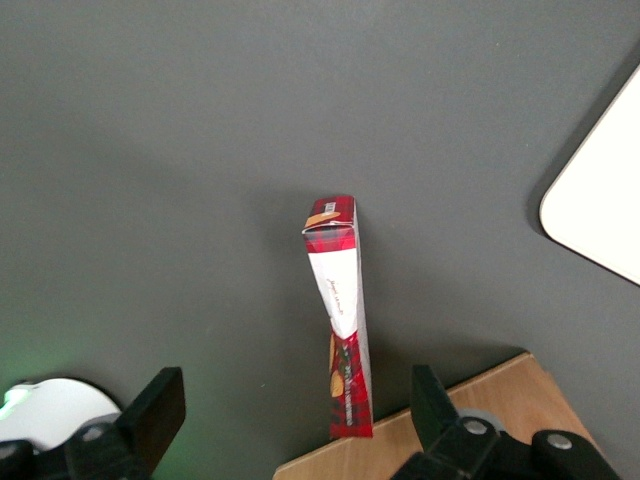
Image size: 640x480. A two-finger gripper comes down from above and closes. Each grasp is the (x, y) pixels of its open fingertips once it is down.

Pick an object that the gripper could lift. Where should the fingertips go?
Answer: [[322, 331], [371, 328]]

